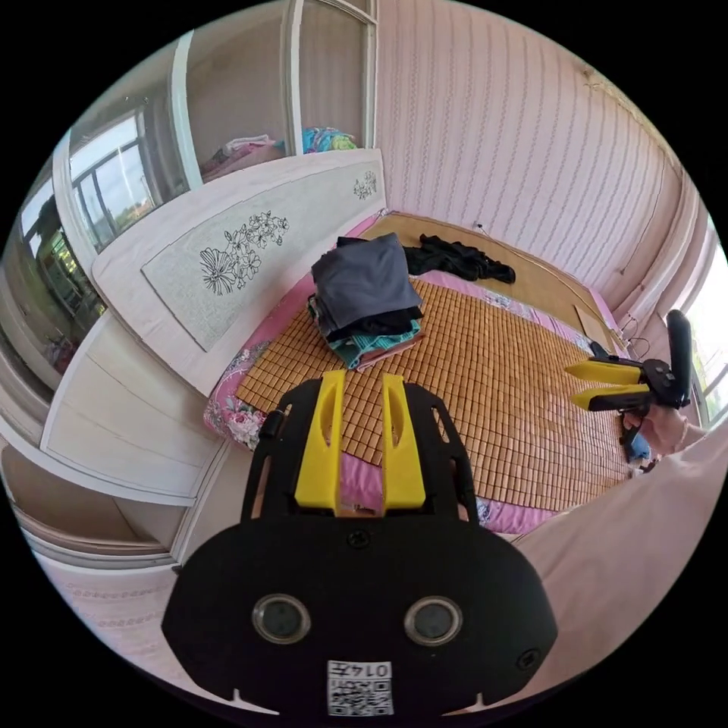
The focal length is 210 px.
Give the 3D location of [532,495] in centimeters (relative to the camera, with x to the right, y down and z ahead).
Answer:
(54.6, 41.0, 49.4)

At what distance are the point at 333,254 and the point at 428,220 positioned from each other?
60.48 inches

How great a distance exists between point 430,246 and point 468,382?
87.8 cm

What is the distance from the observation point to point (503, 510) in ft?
1.591

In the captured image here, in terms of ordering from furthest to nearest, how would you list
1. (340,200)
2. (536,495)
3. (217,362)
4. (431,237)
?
(431,237) → (340,200) → (217,362) → (536,495)

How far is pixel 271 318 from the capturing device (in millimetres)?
854

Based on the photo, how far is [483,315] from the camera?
0.908 meters

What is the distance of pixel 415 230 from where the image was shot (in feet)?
4.574

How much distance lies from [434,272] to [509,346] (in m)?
0.570

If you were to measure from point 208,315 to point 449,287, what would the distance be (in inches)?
42.54

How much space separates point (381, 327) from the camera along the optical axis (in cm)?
57.2

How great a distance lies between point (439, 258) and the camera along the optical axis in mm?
1058

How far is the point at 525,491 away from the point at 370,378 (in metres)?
0.653

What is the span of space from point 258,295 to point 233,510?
1153 millimetres

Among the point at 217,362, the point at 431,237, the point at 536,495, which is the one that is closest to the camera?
the point at 536,495

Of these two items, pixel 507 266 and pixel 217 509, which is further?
pixel 507 266

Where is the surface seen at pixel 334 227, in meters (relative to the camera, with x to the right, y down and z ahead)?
(-0.188, -0.839, 1.080)

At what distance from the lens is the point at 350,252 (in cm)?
57.8

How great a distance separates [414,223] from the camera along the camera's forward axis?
1.488 meters

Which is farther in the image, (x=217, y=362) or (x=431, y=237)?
(x=431, y=237)

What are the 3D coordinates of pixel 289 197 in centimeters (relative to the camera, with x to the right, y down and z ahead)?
(-33.0, -74.1, 70.1)

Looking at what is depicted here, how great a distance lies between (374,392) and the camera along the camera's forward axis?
0.687m
